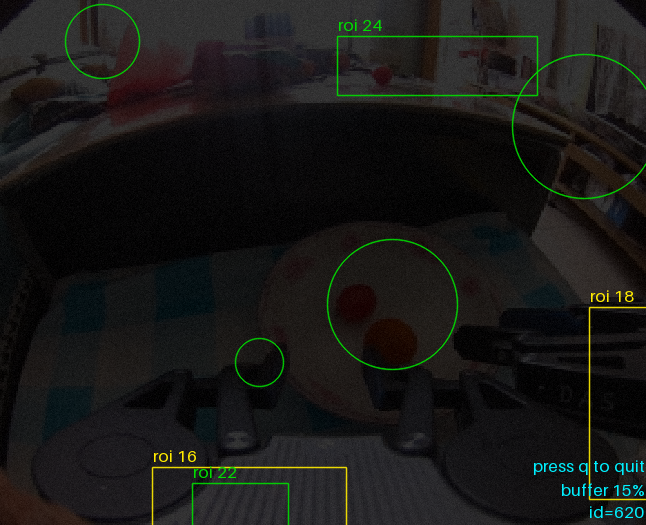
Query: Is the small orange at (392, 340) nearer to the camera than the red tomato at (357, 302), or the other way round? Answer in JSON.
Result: {"value": "small orange"}
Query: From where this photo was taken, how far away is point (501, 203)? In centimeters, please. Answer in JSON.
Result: {"value_cm": 32.2}
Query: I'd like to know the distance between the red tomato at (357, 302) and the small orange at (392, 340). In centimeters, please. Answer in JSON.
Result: {"value_cm": 4.6}
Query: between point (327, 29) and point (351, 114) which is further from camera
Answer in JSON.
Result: {"value": "point (327, 29)"}
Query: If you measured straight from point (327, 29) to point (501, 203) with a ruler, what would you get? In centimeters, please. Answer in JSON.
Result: {"value_cm": 249.3}
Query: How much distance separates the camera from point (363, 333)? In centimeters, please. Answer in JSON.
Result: {"value_cm": 21.9}
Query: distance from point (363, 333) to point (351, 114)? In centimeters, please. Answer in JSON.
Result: {"value_cm": 16.5}
